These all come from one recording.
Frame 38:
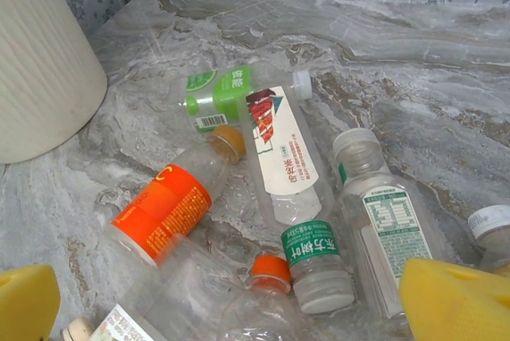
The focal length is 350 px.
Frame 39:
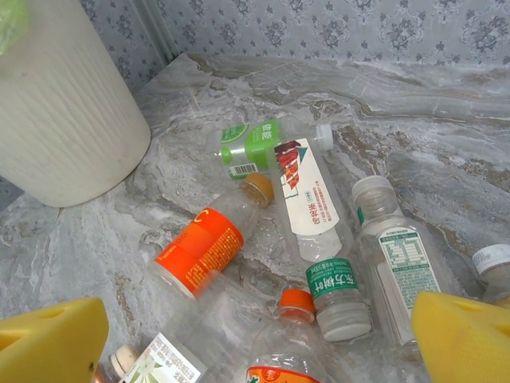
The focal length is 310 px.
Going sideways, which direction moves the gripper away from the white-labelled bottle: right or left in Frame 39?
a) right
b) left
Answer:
b
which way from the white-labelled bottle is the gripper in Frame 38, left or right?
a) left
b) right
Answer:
a
